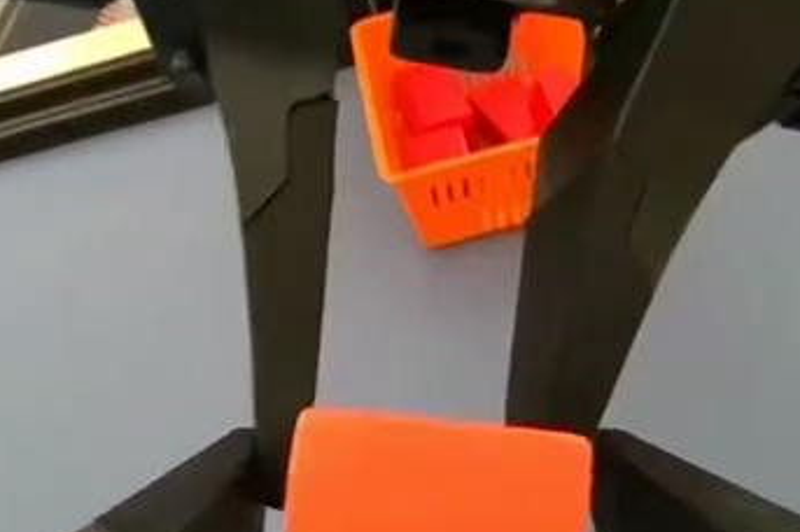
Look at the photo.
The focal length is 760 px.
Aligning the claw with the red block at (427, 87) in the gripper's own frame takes 3 cm right and 4 cm up.
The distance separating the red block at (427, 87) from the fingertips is 35 cm.
